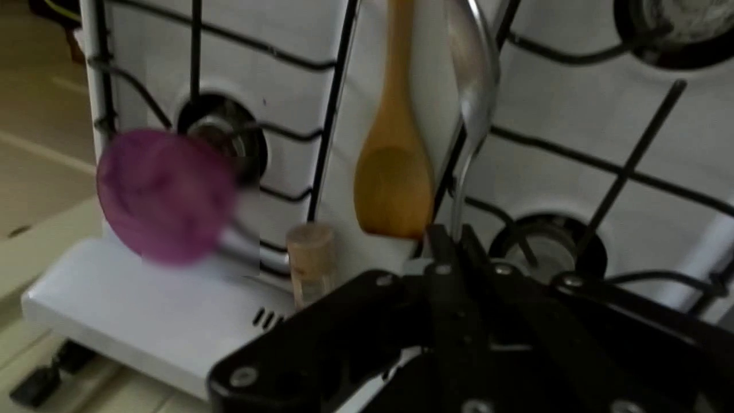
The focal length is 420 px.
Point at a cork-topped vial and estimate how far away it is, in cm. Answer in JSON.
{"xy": [312, 258], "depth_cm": 37.9}
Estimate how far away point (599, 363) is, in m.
0.081
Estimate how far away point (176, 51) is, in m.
0.393
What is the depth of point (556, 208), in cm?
36.0
